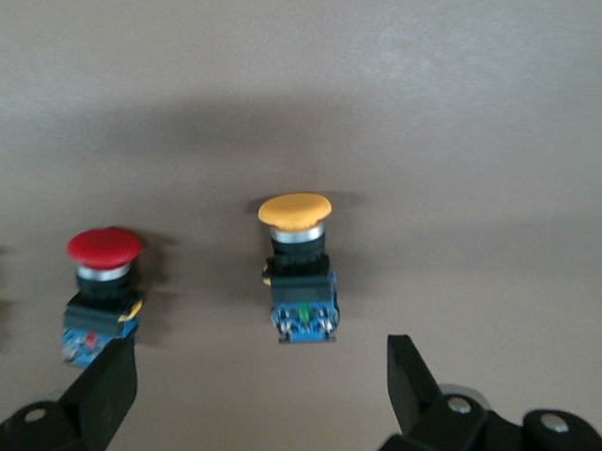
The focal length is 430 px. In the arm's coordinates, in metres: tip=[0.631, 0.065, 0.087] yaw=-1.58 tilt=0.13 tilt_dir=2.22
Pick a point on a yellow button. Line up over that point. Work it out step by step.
Yellow button: pixel (298, 265)
Where the gripper would land: (281, 273)
Offset right in the image ≈ 0.010 m
Offset up in the image ≈ 0.005 m
Image right, in the arm's axes = (cos(yaw), sin(yaw)) = (cos(-1.58), sin(-1.58)) = (-0.009, -1.000)
Image up, in the arm's axes = (-sin(yaw), cos(yaw)) = (1.000, -0.009)
Move = offset right × image right + offset up × image up = 0.010 × (-0.009, -1.000) + 0.005 × (1.000, -0.009) = (0.005, -0.010) m
Target = tip + move = (0.631, 0.065) + (0.005, -0.010) = (0.636, 0.055) m
Length of the move = √(0.005² + (-0.010)²) = 0.011 m
Lined up to begin with (within 0.02 m)? 0.011 < 0.02, so yes
